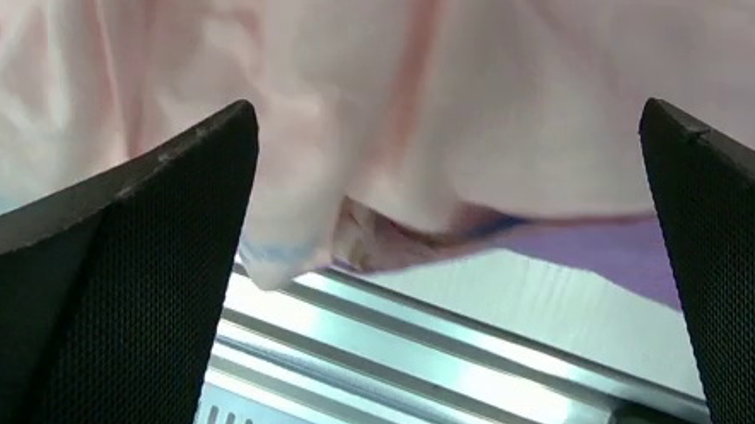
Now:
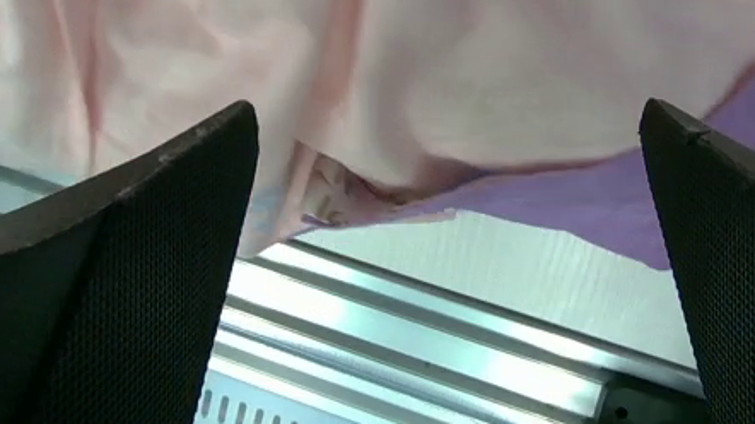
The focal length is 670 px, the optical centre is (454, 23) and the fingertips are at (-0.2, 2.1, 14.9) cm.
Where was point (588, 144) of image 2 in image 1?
[624, 199]
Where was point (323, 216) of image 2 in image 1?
[355, 260]
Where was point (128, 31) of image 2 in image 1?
[176, 87]
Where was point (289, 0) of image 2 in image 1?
[346, 66]
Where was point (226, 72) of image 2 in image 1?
[274, 130]
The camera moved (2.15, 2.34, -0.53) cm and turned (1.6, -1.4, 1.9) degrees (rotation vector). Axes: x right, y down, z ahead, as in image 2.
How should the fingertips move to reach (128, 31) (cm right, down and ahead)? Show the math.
Match in image 1: (176, 87)
Lens distortion: small
With the camera's turn undone = (176, 87) rotated by (-1.6, 1.4, -1.9) degrees = (197, 114)
Parallax in y = 114 - 31 = 83 px
Pixels from centre = 114 - 23 = 91 px
Depth = (focal length * move down - pixels from centre * move ahead) / parallax = (670 * 2.34 - 91 * (-0.53)) / 83 = (1567.8 - (-48.23)) / 83 = 1616.03 / 83 = 19.5 cm
Right of the camera = (x - centre x) * depth / focal length = (128 - 454) * 19.5 / 670 = -9.5 cm
Down from the camera = (y - centre y) * depth / focal length = (31 - 23) * 19.5 / 670 = 0.2 cm
From the fingertips = (right, down, depth) - fingertips = (-9.5, 0.2, 19.5) - (-0.2, 2.1, 14.9) = (-9.3, -1.9, 4.6) cm
Is that point where the fingertips would close? no
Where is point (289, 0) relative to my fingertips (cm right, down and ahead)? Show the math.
Match in image 1: (346, 66)
Lens distortion: small
With the camera's turn undone = (346, 66) rotated by (-1.6, 1.4, -1.9) degrees = (364, 88)
Parallax in y = 88 - 0 = 88 px
Pixels from centre = 88 - 23 = 65 px
Depth = (focal length * move down - pixels from centre * move ahead) / parallax = (670 * 2.34 - 65 * (-0.53)) / 88 = (1567.8 - (-34.45)) / 88 = 1602.25 / 88 = 18.2 cm
Right of the camera = (x - centre x) * depth / focal length = (289 - 454) * 18.2 / 670 = -4.5 cm
Down from the camera = (y - centre y) * depth / focal length = (0 - 23) * 18.2 / 670 = -0.6 cm
From the fingertips = (right, down, depth) - fingertips = (-4.5, -0.6, 18.2) - (-0.2, 2.1, 14.9) = (-4.3, -2.7, 3.3) cm
Is that point where the fingertips would close? no
